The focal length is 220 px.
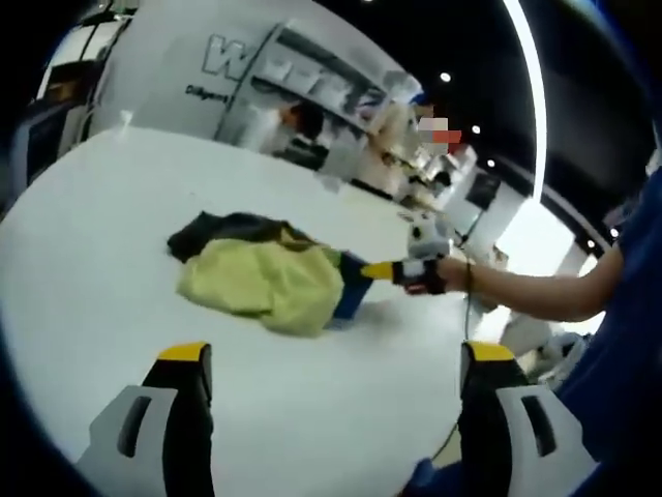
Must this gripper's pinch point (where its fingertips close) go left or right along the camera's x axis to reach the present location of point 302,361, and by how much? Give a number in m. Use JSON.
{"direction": "left", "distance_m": 0.038}

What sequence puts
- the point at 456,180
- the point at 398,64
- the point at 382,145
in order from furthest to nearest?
the point at 456,180 > the point at 398,64 > the point at 382,145

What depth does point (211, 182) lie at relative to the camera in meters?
0.49

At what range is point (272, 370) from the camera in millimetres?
211

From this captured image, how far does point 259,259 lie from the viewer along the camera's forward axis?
295 millimetres

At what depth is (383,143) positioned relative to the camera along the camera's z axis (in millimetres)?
1423

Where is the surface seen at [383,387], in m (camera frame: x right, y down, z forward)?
(0.065, 0.191, 0.257)

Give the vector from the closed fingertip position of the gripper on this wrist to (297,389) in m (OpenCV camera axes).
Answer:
(-0.040, 0.104, 0.080)

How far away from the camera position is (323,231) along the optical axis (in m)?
0.58

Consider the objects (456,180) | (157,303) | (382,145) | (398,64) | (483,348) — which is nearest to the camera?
(483,348)

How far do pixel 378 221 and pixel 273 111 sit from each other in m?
0.99

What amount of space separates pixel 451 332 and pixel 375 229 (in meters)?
0.49

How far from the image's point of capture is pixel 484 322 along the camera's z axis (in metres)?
0.64

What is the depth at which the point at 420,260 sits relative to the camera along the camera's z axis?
1.144ft

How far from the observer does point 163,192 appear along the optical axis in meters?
0.35

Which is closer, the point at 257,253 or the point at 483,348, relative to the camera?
the point at 483,348

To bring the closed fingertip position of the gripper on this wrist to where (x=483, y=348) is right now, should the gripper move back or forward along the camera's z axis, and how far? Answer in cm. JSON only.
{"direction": "back", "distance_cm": 3.7}

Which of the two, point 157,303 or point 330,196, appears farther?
point 330,196

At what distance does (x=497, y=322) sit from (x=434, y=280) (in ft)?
2.21

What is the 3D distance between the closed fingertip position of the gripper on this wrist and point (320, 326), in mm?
169

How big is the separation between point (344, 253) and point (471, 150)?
5.62 m

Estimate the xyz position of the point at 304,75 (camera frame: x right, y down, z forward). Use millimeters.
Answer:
(-308, -1697, 1644)

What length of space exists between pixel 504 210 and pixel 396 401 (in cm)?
626.5

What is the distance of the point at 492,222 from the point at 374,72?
4660mm

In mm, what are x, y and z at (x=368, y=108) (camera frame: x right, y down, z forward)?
(484, -2092, 2774)

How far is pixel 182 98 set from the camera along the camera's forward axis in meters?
1.53
